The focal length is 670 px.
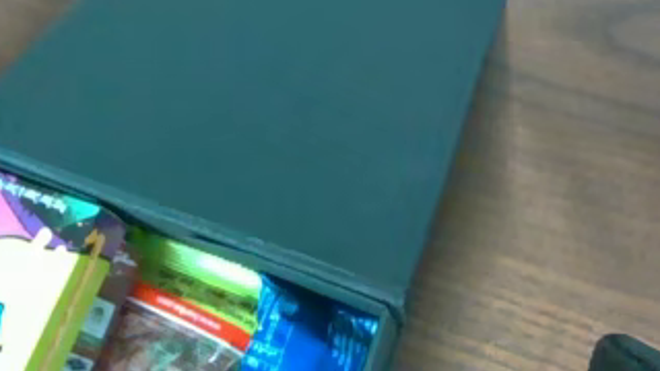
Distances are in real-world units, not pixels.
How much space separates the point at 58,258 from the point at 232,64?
0.11m

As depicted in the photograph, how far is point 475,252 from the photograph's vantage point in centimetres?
30.6

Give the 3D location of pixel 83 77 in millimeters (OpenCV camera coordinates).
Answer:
(-110, -48, 286)

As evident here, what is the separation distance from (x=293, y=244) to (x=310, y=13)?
0.13m

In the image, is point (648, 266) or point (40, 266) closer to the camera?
point (40, 266)

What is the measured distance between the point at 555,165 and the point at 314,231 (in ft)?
0.42

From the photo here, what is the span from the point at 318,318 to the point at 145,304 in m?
0.08

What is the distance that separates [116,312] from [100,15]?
142 mm

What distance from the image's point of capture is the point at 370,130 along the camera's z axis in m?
0.27

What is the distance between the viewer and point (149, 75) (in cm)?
28.8

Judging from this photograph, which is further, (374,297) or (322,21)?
(322,21)

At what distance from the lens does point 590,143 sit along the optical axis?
1.023ft

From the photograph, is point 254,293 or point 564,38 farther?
point 564,38

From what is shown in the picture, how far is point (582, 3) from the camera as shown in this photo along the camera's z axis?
1.080 ft

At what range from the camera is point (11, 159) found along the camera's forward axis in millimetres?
257

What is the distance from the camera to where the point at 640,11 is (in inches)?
12.78

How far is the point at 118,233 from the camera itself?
0.26 meters

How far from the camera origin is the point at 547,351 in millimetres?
293

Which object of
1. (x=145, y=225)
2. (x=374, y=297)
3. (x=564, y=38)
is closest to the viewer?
(x=374, y=297)

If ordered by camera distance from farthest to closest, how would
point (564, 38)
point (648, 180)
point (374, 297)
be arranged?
point (564, 38), point (648, 180), point (374, 297)

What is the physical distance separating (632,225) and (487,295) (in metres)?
0.07

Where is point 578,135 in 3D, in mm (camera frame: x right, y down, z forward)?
(110, -23, 314)

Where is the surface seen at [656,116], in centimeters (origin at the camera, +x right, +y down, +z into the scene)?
(14.3, -3.1, 31.1)
